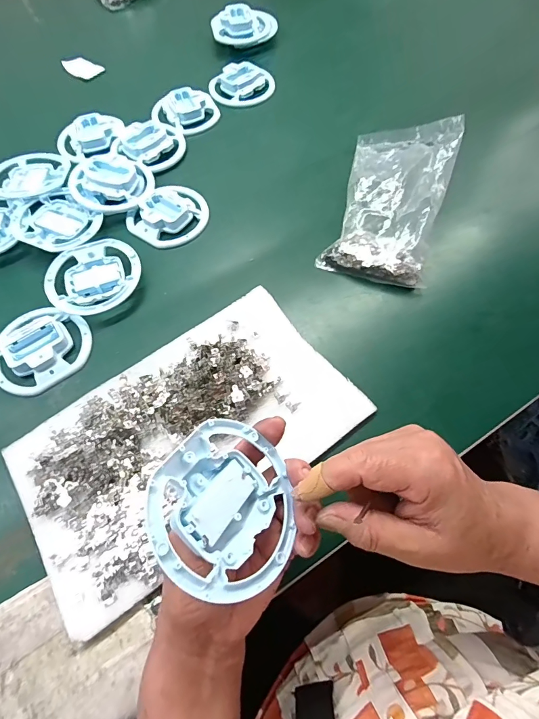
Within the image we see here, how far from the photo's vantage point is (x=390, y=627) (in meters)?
0.357

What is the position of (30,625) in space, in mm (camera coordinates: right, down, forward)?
(-190, 212, 303)

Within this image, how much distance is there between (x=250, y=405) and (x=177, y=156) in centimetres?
40.9

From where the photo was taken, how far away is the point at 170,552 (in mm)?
208

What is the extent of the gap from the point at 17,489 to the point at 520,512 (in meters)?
0.404

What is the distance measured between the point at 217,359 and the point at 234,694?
0.847 feet

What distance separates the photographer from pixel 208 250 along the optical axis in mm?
478

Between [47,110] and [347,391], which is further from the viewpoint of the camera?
[47,110]

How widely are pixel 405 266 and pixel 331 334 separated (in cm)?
12.4

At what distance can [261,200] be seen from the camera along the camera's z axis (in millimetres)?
526

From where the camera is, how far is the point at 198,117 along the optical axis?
23.50 inches

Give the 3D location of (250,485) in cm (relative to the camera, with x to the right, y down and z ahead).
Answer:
(-1.3, 8.7, 26.1)

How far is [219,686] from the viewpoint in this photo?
0.821ft

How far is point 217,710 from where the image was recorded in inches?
9.73

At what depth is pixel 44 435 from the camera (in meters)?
0.366

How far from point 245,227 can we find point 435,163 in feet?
0.793

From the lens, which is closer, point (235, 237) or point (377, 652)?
point (377, 652)

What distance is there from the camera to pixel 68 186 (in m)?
0.503

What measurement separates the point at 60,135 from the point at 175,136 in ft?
0.571

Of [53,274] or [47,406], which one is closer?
[47,406]

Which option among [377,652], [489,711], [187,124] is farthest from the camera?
[187,124]

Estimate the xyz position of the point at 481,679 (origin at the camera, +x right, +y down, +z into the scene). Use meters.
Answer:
(0.156, 0.235, 0.280)

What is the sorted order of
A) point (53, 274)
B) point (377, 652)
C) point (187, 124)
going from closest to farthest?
point (377, 652) < point (53, 274) < point (187, 124)
